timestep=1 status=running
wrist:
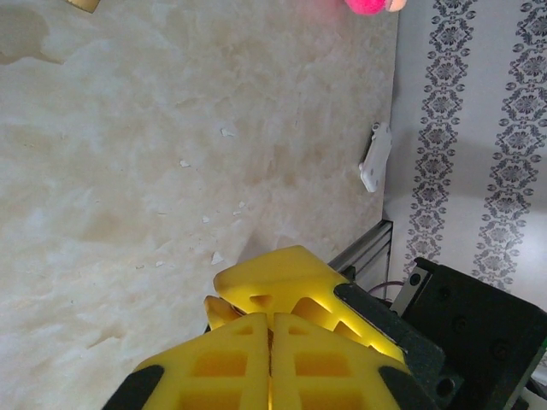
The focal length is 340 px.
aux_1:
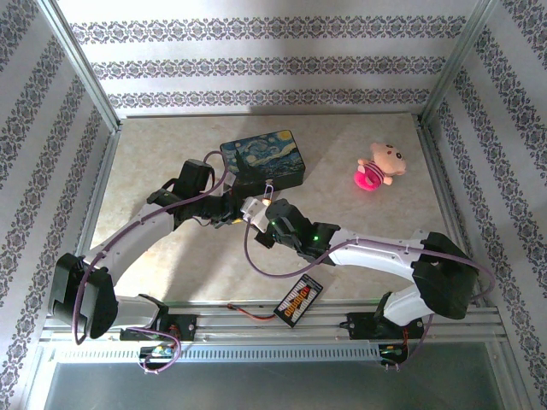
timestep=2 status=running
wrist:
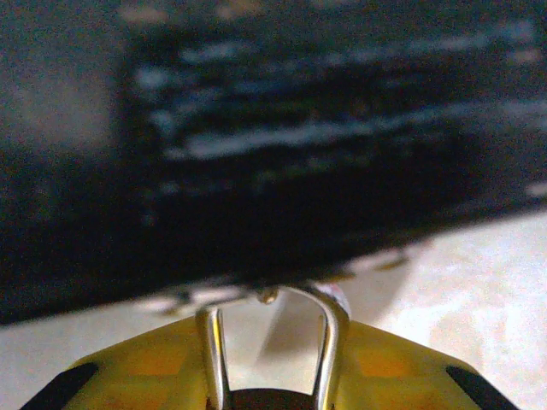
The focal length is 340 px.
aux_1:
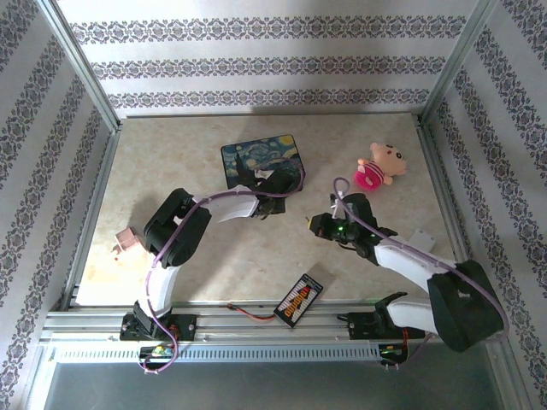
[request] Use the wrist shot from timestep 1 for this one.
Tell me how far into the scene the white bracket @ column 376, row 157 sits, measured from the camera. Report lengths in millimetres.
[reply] 540
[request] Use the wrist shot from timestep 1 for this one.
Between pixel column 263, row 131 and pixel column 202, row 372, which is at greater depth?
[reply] pixel column 263, row 131
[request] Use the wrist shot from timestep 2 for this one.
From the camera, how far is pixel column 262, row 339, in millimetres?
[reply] 102
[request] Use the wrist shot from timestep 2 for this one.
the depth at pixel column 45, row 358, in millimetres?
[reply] 95
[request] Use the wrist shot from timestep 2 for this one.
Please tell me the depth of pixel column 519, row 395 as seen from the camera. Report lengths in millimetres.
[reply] 110
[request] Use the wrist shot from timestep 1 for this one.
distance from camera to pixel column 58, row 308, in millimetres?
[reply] 208
